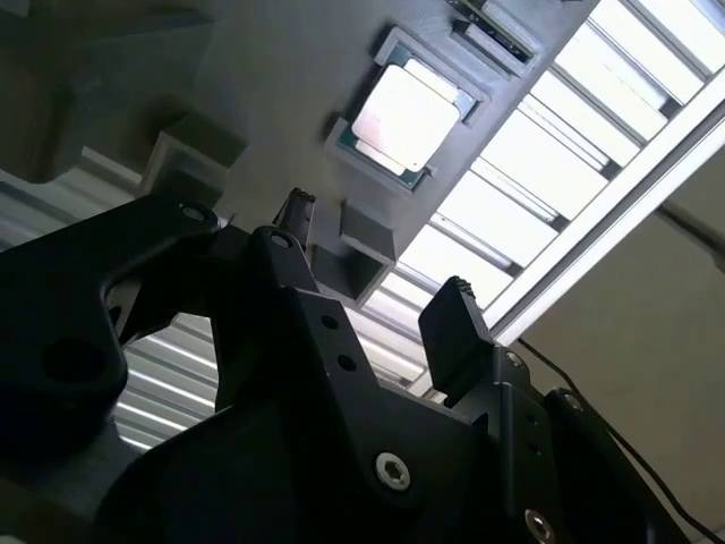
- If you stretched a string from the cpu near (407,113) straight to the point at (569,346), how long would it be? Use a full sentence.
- The direct distance between the cpu near (407,113) and the point at (569,346) works out to 1.373 m.
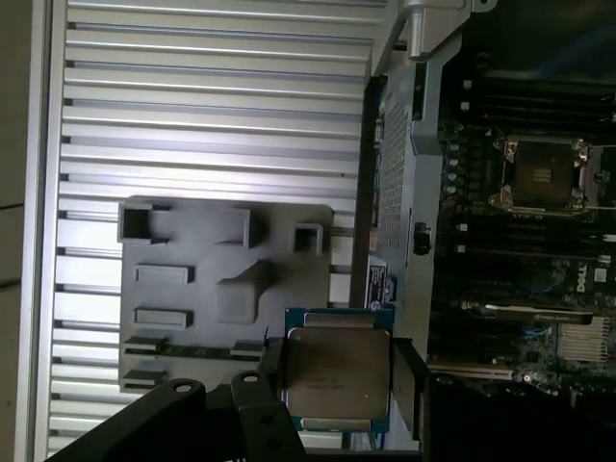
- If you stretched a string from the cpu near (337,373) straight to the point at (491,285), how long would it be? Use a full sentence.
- The direct distance between the cpu near (337,373) and the point at (491,285) works out to 0.279 m.
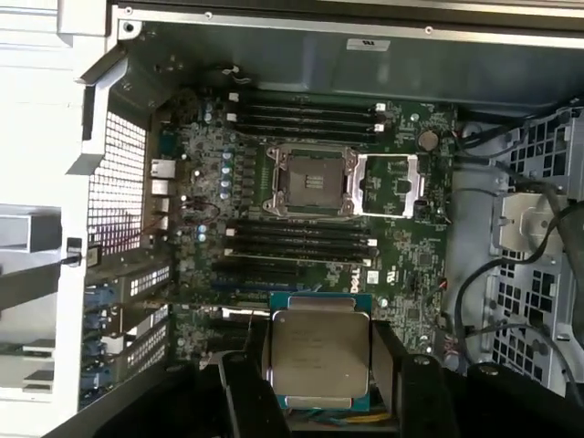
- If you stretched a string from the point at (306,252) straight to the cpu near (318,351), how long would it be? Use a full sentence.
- The direct distance between the point at (306,252) and the cpu near (318,351) works out to 0.220 m.
